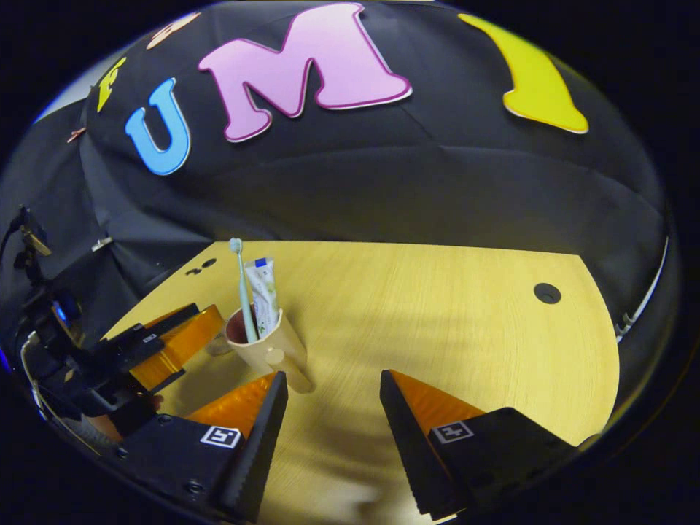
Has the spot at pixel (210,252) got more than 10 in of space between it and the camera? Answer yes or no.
yes
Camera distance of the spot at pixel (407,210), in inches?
16.4 in
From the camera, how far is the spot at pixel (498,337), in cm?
23.0 cm
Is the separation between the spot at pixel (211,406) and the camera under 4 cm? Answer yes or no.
no
